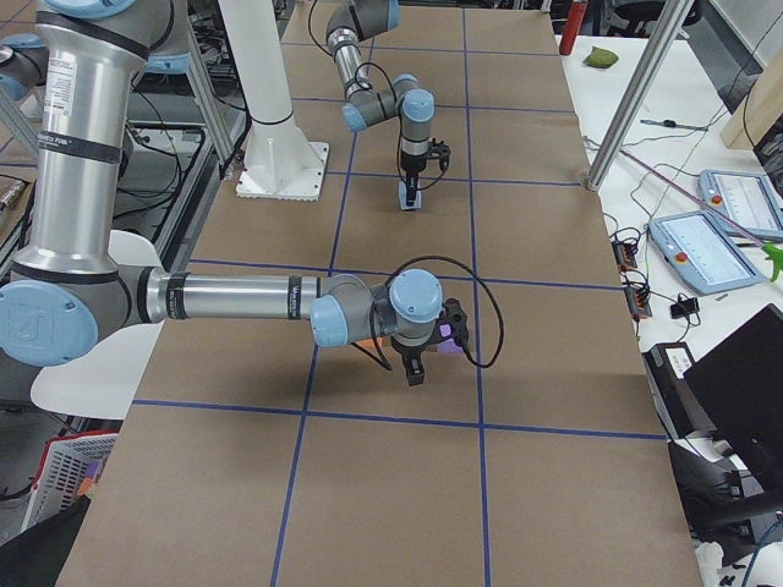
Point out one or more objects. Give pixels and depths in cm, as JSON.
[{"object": "white perforated basket", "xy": [71, 464], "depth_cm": 165.7}, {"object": "green cloth pouch", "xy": [598, 58], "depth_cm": 204.1}, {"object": "black laptop", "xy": [739, 382], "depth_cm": 86.6}, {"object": "red bottle", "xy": [574, 22], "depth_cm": 198.3}, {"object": "green handled reacher grabber", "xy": [775, 253], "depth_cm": 131.4}, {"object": "aluminium frame post", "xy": [640, 94], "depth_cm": 115.5}]
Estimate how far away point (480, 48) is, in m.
1.950
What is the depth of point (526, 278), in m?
1.235
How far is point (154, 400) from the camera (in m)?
1.034
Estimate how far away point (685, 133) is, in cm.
177.6
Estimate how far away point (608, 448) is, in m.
0.976
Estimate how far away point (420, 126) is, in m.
1.140
